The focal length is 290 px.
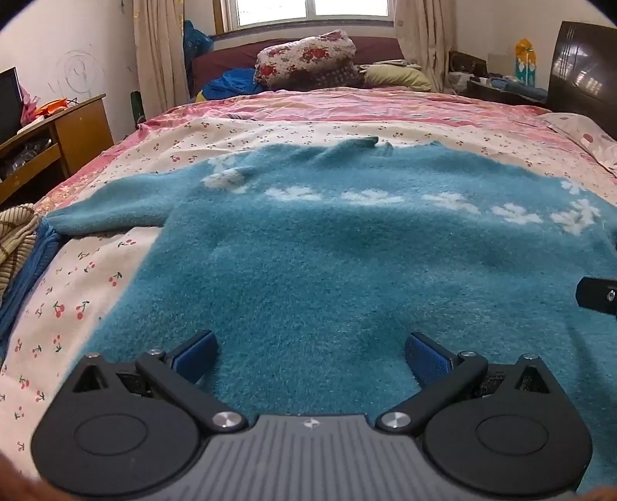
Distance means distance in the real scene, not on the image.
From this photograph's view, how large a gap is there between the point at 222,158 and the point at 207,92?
1.717m

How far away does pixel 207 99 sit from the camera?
1605mm

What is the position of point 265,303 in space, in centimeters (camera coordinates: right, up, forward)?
(-2.6, -2.1, 16.4)

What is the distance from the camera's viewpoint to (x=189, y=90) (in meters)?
1.864

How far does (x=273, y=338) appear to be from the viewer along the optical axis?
148 millimetres

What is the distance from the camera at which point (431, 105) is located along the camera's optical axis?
0.704 metres

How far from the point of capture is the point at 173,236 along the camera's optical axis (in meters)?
0.204

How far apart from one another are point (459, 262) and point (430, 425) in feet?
0.498

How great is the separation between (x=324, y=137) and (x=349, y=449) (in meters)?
0.481

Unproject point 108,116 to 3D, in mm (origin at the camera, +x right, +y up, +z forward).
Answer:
(-1546, 1144, 1563)

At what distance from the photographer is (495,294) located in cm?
15.8

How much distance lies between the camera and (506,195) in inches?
9.83

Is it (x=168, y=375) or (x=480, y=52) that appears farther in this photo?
(x=480, y=52)

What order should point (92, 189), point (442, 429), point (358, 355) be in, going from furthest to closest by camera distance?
point (92, 189) > point (358, 355) > point (442, 429)

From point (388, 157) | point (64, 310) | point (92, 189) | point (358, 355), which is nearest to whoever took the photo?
point (358, 355)

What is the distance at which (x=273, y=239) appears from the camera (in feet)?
0.664

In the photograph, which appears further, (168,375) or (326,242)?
(326,242)

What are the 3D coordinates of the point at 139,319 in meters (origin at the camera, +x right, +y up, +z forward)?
(-0.105, -0.033, 0.152)

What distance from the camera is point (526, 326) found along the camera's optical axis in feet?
0.451

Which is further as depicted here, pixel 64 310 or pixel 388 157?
pixel 388 157

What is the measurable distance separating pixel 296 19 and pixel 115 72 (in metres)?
1.503

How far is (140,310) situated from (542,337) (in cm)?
25.2

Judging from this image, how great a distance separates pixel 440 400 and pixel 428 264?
12.9 cm
